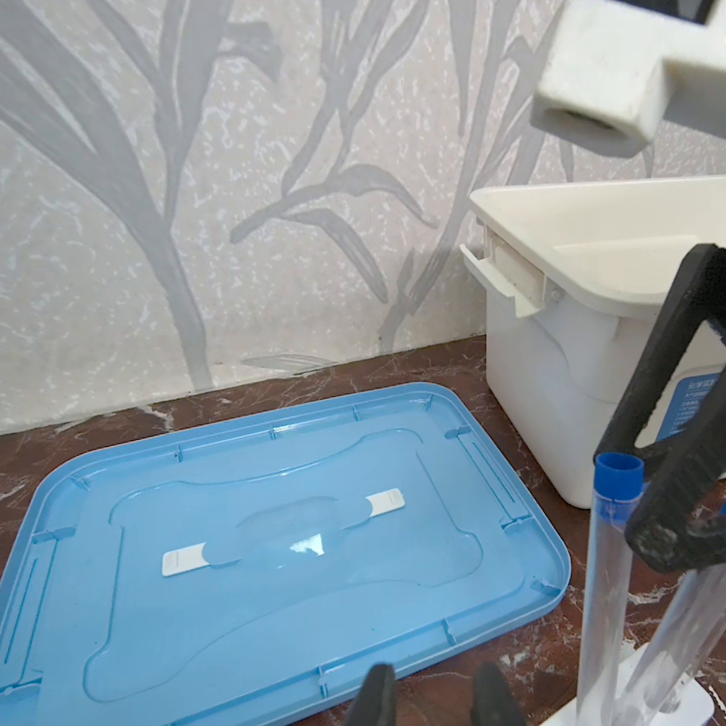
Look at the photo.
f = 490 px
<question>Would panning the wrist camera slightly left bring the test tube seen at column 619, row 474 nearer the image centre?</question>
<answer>no</answer>
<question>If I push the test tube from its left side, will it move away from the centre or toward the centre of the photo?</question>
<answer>away from the centre</answer>
